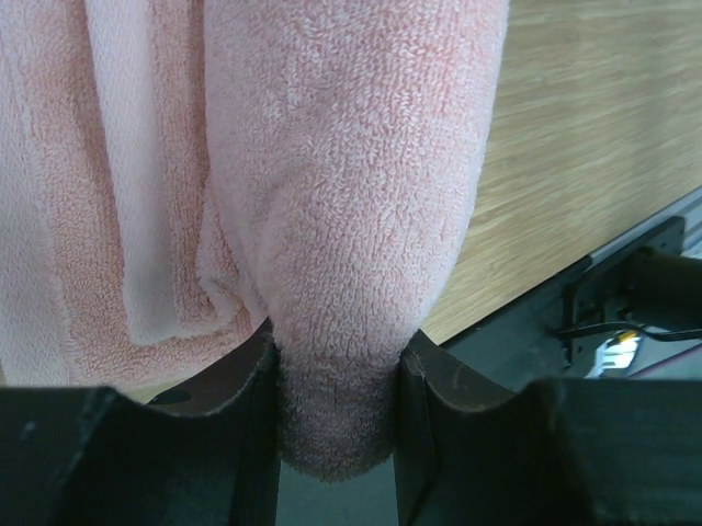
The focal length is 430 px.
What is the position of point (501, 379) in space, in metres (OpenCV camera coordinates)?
(0.102, 0.078, 0.293)

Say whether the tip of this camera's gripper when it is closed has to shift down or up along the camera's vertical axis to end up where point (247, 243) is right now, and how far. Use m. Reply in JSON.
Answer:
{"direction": "up", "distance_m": 0.024}

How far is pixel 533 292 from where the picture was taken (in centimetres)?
29.8

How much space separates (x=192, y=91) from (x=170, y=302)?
70 mm

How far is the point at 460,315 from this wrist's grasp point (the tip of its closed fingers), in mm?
127

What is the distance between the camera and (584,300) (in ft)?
1.063

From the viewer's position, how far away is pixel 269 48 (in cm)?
9.8

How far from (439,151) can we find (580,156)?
25.2cm

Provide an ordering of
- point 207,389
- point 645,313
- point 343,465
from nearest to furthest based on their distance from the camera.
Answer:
point 207,389
point 343,465
point 645,313

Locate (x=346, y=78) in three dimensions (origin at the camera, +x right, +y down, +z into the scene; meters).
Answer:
(-0.001, -0.039, 0.090)

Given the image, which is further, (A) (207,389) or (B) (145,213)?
(B) (145,213)

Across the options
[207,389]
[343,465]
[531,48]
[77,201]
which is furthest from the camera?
[531,48]

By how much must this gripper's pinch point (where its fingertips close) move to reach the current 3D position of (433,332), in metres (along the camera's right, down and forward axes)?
(0.050, 0.020, 0.096)

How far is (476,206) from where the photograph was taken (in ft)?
0.800

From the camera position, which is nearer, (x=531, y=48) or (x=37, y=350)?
(x=37, y=350)

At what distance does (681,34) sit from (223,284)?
16.40 inches

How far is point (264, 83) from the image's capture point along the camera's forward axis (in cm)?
10.1

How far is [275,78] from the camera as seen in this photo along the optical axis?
9.9 centimetres

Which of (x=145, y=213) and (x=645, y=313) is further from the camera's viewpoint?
(x=645, y=313)

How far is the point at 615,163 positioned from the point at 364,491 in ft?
0.975

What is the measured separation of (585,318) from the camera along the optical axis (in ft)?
1.084

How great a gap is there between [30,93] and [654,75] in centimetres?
40.4

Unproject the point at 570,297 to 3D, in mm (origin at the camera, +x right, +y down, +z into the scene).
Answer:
(162, 24, 317)

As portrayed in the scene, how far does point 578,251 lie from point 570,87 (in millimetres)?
119

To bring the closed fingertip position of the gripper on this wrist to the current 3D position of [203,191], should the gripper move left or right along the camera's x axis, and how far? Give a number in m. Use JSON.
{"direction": "left", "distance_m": 0.046}

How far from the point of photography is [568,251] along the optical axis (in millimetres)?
315

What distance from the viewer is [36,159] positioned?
4.71 inches
